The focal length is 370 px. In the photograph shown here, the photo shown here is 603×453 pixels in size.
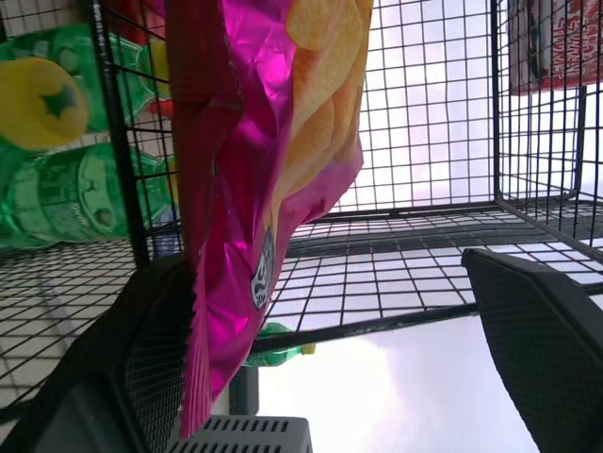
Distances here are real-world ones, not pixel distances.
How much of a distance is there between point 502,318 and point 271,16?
0.080 m

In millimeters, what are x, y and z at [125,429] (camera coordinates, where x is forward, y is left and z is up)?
(61, 28, -34)

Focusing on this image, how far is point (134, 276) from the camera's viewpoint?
74 mm

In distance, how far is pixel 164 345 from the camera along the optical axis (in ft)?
0.228

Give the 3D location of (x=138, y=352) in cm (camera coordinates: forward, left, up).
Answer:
(6.3, 2.7, -2.2)

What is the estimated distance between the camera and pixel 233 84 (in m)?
0.062

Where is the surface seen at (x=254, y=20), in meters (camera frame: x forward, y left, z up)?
(0.066, 0.007, 0.036)

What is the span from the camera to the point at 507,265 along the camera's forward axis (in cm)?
8.2

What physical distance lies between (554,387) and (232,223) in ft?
0.218

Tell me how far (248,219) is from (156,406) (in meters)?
0.038

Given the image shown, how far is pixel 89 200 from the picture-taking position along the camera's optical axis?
0.202 meters

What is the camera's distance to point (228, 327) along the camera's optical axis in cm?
8.2

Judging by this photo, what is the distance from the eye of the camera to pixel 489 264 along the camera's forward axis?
0.090 meters

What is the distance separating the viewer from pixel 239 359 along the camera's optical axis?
88mm

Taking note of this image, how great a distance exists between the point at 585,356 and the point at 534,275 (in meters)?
0.019

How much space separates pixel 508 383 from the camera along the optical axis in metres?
0.082

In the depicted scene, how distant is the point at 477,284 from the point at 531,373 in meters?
0.028
